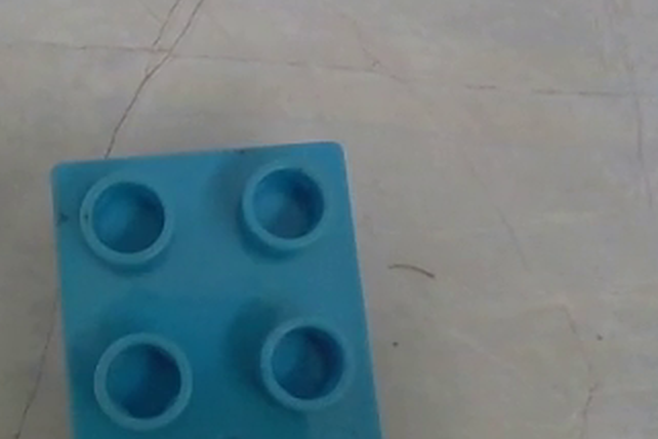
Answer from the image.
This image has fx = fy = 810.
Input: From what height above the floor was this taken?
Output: About 10.2cm.
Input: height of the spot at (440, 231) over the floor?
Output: About 0.0cm.
